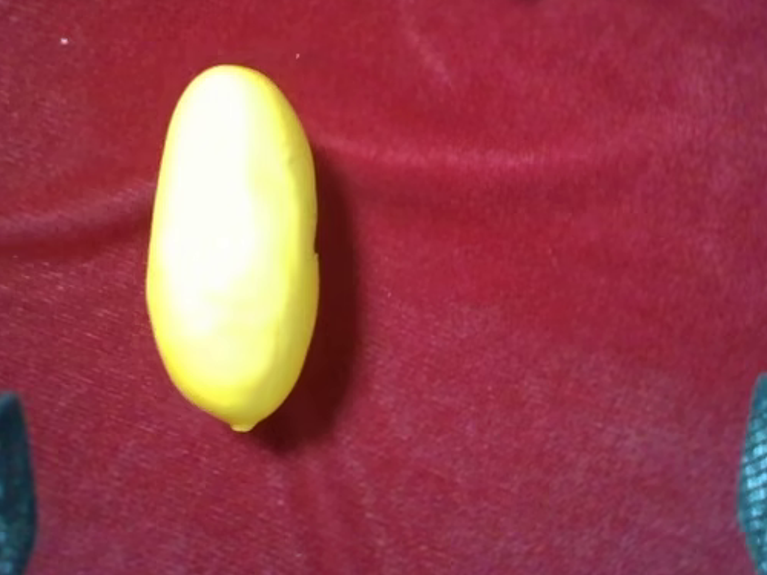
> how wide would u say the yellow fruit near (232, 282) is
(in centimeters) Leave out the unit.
5.4
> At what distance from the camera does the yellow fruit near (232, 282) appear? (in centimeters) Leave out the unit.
29.0
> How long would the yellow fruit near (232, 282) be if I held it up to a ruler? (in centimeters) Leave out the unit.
12.0
